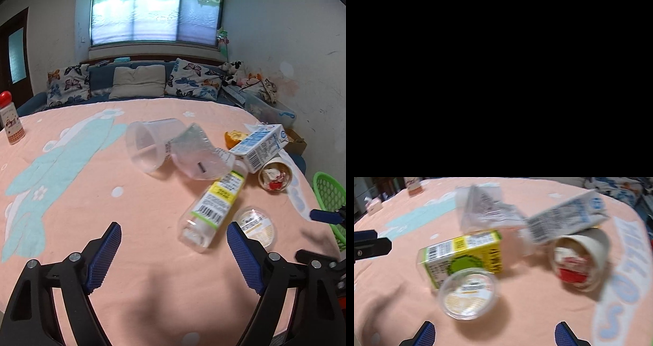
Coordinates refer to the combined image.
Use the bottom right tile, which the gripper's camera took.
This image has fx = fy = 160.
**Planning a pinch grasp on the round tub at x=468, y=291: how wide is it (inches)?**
2.5

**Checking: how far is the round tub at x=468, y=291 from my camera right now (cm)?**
17.7

